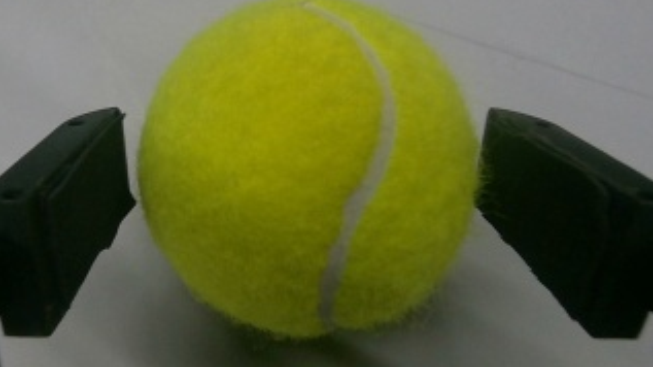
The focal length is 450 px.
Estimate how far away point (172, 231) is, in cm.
7.5
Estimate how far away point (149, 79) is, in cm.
15.0
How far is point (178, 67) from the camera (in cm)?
7.8
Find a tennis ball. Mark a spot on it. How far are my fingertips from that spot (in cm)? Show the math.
Where the fingertips would meet: pixel (300, 147), depth: about 11.2 cm
Tennis ball: pixel (310, 147), depth: about 6.4 cm
Ahead = object depth - fingertip depth = 6.4 - 11.2 = -4.8 cm
Right of the fingertips: about -0.2 cm
Down from the fingertips: about -0.3 cm
Straight-line distance = sqrt(ahead^2 + right^2 + down^2) = sqrt((-4.8)^2 + (-0.2)^2 + (-0.3)^2) = 4.8 cm
